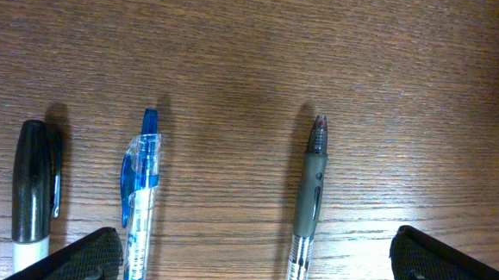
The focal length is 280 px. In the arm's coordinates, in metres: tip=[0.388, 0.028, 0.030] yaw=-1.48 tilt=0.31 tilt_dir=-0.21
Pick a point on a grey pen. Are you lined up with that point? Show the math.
Grey pen: pixel (310, 186)
Where the gripper would land: (251, 199)
Gap right in the picture ≈ 0.026 m
Gap up in the picture ≈ 0.009 m
Picture right, in the arm's axes = (cos(yaw), sin(yaw)) = (cos(-1.48), sin(-1.48)) = (0.091, -0.996)
Picture up, in the arm's axes = (-sin(yaw), cos(yaw)) = (0.996, 0.091)
Move = gap right × picture right + gap up × picture up = 0.026 × (0.091, -0.996) + 0.009 × (0.996, 0.091) = (0.011, -0.025) m
Target = tip + move = (0.388, 0.028) + (0.011, -0.025) = (0.399, 0.003) m
Distance to move = √(0.011² + (-0.025)²) = 0.027 m
Lined up (within 0.02 m)? 0.027 ≥ 0.02, so no
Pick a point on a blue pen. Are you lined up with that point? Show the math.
Blue pen: pixel (142, 156)
Where the gripper would land: (251, 199)
Gap right in the picture ≈ -0.046 m
Gap up in the picture ≈ 0.023 m
Picture right, in the arm's axes = (cos(yaw), sin(yaw)) = (cos(-1.48), sin(-1.48)) = (0.091, -0.996)
Picture up, in the arm's axes = (-sin(yaw), cos(yaw)) = (0.996, 0.091)
Move = gap right × picture right + gap up × picture up = -0.046 × (0.091, -0.996) + 0.023 × (0.996, 0.091) = (0.019, 0.048) m
Target = tip + move = (0.388, 0.028) + (0.019, 0.048) = (0.407, 0.076) m
Distance to move = √(0.019² + 0.048²) = 0.052 m
Lined up (within 0.02 m)? 0.052 ≥ 0.02, so no
